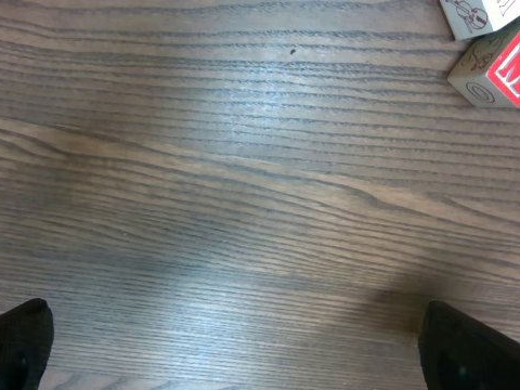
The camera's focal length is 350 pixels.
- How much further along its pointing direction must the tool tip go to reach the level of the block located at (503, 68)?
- roughly 0.128 meters
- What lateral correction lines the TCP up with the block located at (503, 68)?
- right: 0.147 meters
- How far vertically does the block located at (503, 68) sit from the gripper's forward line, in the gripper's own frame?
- up: 0.051 meters
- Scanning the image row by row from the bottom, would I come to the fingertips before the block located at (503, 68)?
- yes
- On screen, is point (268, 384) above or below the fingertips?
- below
